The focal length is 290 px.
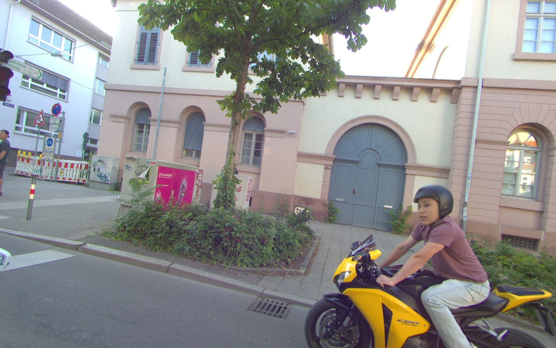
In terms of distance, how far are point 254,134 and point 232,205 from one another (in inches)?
272

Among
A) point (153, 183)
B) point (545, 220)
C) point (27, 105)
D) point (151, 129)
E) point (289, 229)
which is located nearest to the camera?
point (153, 183)

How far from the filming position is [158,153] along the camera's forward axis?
12.4 metres

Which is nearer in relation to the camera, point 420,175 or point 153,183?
point 153,183

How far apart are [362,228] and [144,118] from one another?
1063 centimetres

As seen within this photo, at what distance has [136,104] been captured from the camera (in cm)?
1294

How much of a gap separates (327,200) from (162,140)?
7.49 metres

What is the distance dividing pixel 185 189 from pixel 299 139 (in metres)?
5.35

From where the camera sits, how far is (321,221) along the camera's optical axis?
11076 mm

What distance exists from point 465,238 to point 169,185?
6066mm

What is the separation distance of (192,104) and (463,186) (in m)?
10.8

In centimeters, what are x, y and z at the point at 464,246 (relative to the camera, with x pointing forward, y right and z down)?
(227, 148, 50)

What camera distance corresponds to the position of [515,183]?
983 cm

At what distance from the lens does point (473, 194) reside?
965cm

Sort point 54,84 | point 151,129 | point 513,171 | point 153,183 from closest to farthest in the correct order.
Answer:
point 153,183
point 513,171
point 151,129
point 54,84

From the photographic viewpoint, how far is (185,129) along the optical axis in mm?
12596

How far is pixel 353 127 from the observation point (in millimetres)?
11072

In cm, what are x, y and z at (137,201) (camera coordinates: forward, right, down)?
(519, -258, 35)

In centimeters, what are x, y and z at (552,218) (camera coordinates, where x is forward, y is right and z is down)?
(913, 873, 113)

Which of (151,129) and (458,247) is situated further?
(151,129)

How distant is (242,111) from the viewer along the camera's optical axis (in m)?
5.71

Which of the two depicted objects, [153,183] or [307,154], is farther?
[307,154]

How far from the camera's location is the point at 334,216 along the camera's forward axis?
11150 mm
